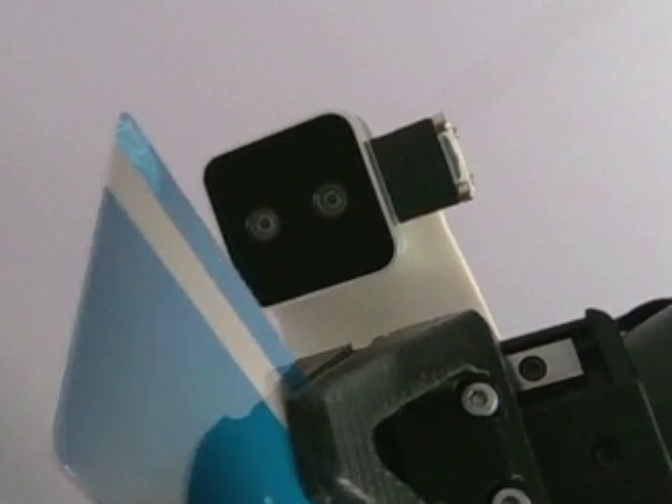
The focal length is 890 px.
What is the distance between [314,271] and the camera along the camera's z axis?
21.6cm

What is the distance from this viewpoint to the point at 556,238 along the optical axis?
24.96 inches

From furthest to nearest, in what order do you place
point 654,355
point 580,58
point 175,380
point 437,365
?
1. point 580,58
2. point 654,355
3. point 437,365
4. point 175,380

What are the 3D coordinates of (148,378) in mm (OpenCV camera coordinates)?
(-21, 14, 97)

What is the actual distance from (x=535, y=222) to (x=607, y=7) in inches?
5.81

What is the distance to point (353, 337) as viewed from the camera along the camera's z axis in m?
0.215

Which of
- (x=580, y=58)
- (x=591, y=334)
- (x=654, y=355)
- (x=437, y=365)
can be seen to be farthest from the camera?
(x=580, y=58)

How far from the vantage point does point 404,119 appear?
2.050ft

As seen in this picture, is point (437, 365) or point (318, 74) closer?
point (437, 365)

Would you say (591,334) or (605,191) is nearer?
(591,334)

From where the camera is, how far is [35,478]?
2.165ft

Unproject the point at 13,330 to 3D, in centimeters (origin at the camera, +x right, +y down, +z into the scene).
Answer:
(-24.6, 6.0, 64.6)

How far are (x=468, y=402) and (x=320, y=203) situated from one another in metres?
0.063

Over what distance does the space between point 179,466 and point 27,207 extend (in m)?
0.578

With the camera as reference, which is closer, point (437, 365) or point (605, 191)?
point (437, 365)

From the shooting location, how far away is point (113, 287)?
9.3cm

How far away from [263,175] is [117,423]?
0.436 ft

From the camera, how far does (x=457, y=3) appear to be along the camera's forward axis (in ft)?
2.014

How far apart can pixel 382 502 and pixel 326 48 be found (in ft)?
1.699

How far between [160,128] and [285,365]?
51.9 centimetres

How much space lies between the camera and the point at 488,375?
0.597 feet

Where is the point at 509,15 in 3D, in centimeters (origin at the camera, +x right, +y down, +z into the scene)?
(11.2, -15.8, 61.5)

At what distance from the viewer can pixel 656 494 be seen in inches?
7.45
